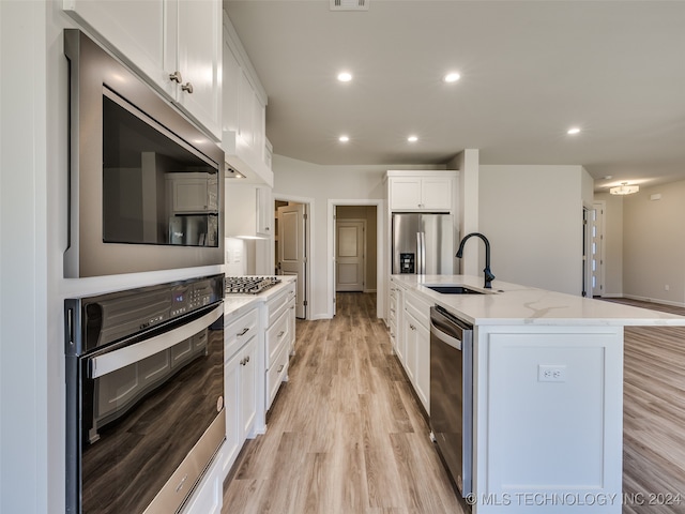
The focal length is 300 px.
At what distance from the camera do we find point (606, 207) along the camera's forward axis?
716 centimetres

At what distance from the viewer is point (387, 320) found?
4270 mm

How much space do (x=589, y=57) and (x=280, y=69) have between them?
7.49ft

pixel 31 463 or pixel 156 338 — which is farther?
pixel 156 338

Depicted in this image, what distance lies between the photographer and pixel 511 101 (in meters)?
2.87

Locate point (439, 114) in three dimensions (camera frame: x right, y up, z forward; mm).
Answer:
(1016, 1499, 3158)

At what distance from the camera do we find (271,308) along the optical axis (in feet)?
6.70

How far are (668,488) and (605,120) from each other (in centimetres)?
344

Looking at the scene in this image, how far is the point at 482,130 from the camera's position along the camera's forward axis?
141 inches

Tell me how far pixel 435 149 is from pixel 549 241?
2.64 metres

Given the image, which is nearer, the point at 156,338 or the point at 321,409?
the point at 156,338

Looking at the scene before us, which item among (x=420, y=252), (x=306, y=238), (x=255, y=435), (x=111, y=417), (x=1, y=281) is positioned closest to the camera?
(x=1, y=281)

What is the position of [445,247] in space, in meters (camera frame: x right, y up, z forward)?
(1.45, 0.13, 4.22)

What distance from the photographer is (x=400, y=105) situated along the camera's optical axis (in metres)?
2.96

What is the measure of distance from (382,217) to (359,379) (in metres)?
2.99

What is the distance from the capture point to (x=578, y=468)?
125 cm

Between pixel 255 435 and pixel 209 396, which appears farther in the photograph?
pixel 255 435

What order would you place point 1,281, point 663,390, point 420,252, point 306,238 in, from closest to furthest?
point 1,281
point 663,390
point 420,252
point 306,238

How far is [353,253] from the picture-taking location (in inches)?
334

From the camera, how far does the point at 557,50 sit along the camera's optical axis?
6.95ft

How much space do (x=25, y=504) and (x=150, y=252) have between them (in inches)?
18.9

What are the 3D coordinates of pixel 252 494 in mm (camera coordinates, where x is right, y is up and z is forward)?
(-433, -1135, 1441)

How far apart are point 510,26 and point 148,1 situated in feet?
6.76
